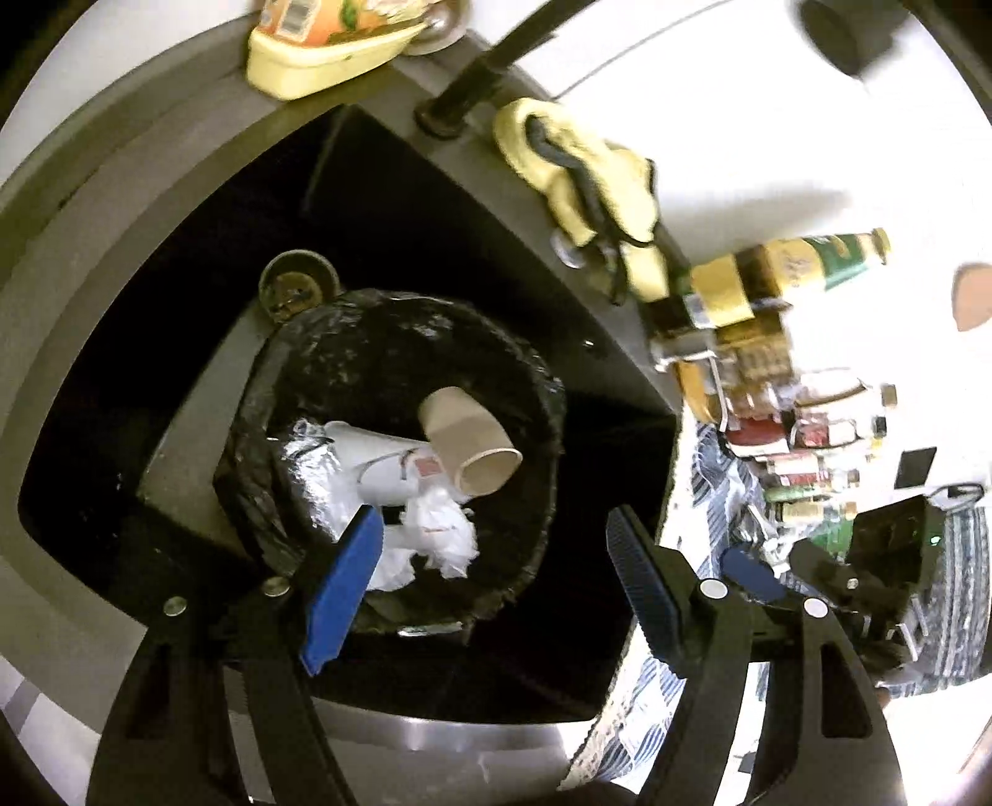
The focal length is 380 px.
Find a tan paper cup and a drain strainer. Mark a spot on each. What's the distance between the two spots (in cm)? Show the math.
Tan paper cup: at (465, 440), depth ≈ 30.4 cm
Drain strainer: at (297, 287), depth ≈ 31.9 cm
Difference in the image plane ≈ 21.9 cm
Depth difference = 31.9 − 30.4 = 1.5 cm
Distance = √(difference in the image plane² + depth difference²) = √(21.9² + 1.5²) = 22.0 cm
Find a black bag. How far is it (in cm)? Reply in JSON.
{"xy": [539, 447], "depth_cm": 32.8}
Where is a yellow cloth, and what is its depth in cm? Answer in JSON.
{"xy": [589, 180], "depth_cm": 25.5}
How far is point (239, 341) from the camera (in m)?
0.281
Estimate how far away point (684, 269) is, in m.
0.338
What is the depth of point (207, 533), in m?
0.243
